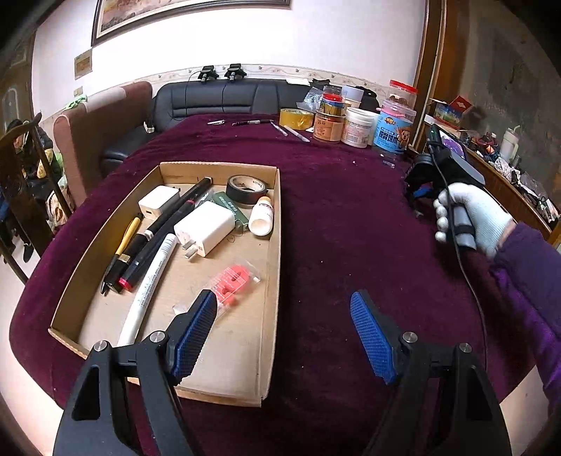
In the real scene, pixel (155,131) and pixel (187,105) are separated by 30.2 centimetres, point to point.
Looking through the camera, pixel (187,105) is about 122.3 centimetres away.
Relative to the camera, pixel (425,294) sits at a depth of 21.3 centimetres.
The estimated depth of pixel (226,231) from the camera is 23.4 centimetres.
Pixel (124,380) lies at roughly 5.6 centimetres from the camera.
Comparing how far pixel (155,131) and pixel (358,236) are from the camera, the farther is pixel (155,131).
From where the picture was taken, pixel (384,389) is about 13.5 centimetres away.
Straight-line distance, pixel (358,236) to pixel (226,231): 16.9 centimetres.
